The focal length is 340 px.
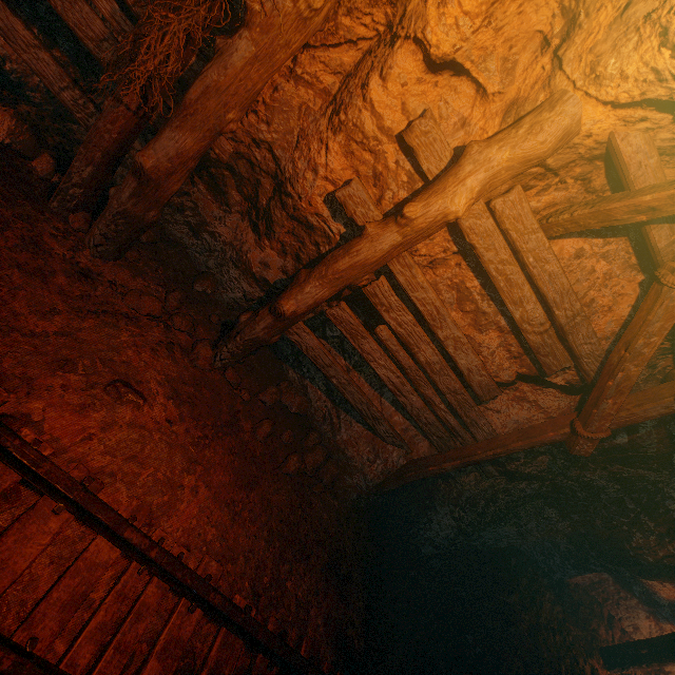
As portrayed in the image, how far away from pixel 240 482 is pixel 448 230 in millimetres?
3131

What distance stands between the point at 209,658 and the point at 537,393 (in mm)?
3778

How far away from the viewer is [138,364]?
9.93ft

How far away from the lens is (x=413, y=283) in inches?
125

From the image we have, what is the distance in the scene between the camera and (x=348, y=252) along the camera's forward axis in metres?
2.79

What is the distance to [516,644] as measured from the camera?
4.80 m

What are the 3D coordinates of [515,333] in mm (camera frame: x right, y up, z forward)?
(1824, 38, 3465)

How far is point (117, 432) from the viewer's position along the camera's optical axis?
2.62 m

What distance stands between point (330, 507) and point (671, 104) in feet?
14.8

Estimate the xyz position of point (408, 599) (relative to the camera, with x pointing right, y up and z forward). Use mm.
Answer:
(930, -3425, 4410)

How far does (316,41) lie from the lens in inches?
95.0

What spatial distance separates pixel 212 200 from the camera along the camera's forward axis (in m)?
3.83

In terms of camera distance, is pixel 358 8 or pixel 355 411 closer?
pixel 358 8

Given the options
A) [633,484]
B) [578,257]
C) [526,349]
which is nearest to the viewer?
[578,257]

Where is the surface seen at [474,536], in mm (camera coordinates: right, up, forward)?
(2158, -3141, 5332)

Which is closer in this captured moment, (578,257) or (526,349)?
(578,257)

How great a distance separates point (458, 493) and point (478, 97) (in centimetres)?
457

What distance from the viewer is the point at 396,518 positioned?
5.21 meters

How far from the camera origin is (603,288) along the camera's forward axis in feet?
9.91

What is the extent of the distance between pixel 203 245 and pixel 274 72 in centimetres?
230

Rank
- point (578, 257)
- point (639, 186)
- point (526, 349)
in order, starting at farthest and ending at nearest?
1. point (526, 349)
2. point (578, 257)
3. point (639, 186)

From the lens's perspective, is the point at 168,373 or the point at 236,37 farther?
the point at 168,373

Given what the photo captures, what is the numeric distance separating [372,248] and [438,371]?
5.36ft
